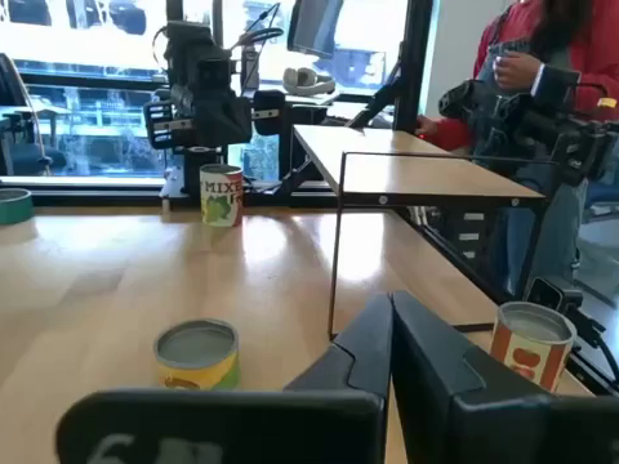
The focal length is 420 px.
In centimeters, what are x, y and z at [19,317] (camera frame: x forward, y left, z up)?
(41.8, 27.3, -8.2)

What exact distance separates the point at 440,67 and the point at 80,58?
223.6 cm

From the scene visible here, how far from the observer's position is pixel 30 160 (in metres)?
2.292

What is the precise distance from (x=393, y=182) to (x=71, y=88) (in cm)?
301.3

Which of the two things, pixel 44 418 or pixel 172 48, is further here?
pixel 172 48

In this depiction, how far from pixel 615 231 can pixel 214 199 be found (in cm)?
311.5

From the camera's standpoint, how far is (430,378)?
6.8 centimetres

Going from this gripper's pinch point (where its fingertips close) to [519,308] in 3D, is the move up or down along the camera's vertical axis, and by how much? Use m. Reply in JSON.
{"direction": "down", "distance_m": 0.048}

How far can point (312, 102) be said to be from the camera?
3.832 ft

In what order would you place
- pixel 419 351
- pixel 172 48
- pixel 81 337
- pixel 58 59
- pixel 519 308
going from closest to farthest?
pixel 419 351, pixel 519 308, pixel 81 337, pixel 172 48, pixel 58 59

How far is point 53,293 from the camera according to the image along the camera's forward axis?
1.510 feet

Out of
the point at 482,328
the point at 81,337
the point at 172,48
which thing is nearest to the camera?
the point at 81,337

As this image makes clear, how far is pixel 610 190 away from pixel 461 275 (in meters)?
2.341

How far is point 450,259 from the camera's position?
588 millimetres

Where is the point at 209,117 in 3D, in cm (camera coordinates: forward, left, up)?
(53.9, 12.4, 14.3)

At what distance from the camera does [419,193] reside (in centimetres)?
35.5

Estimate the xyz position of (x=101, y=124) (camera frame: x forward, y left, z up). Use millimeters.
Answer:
(2881, 1364, 710)

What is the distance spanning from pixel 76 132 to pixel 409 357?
3.263 meters

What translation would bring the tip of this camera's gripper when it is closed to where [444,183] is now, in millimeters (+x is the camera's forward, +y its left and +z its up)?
(285, -110, 67)

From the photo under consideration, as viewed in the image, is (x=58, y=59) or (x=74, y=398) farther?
(x=58, y=59)

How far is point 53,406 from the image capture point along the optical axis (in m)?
0.316

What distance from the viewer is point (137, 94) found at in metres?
2.845

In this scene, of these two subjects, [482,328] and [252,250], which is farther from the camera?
[252,250]

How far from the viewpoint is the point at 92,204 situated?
2.368 ft

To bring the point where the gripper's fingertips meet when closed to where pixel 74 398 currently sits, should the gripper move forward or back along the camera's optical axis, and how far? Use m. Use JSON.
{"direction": "forward", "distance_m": 0.215}

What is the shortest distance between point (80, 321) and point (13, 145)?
83.10 inches

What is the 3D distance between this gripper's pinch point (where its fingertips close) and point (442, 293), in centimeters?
41.5
